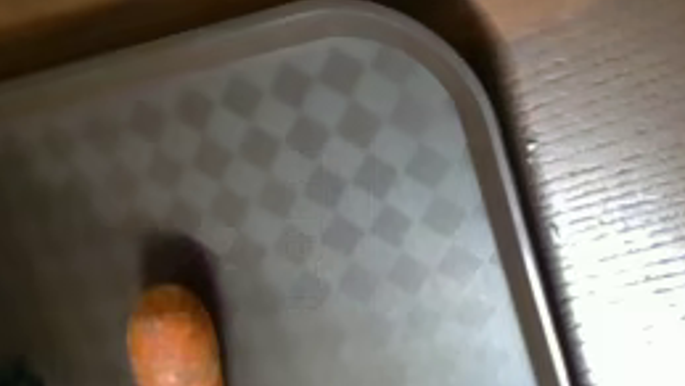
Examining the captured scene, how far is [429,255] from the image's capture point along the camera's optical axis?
28.3 cm

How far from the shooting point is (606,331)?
0.910 feet

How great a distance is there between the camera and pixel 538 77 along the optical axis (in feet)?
0.83

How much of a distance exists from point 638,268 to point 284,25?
0.13 metres

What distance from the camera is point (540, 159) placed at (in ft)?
0.86

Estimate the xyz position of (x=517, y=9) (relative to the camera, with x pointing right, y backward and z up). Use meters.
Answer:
(0.052, -0.246, 0.054)

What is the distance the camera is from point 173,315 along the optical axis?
0.29 metres

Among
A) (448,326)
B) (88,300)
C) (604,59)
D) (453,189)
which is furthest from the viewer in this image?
(88,300)

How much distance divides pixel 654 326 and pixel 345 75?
0.419ft

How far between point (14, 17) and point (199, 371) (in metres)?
0.13

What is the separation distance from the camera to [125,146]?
0.988 feet

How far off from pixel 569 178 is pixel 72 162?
170 millimetres

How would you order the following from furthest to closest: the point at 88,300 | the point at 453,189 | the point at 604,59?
1. the point at 88,300
2. the point at 453,189
3. the point at 604,59

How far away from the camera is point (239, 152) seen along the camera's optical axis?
0.29 m

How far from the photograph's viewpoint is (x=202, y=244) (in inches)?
12.10

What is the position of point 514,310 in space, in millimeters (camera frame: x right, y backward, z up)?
(57, -282, -38)

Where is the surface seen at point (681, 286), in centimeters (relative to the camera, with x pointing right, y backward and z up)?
(10.7, -26.4, -3.0)

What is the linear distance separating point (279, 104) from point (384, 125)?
0.115ft

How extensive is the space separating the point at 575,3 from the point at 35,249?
212 mm

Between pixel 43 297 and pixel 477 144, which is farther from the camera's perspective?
pixel 43 297

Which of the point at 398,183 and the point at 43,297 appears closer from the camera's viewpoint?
the point at 398,183

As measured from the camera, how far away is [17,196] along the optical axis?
32.3cm

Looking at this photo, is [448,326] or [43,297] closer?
[448,326]
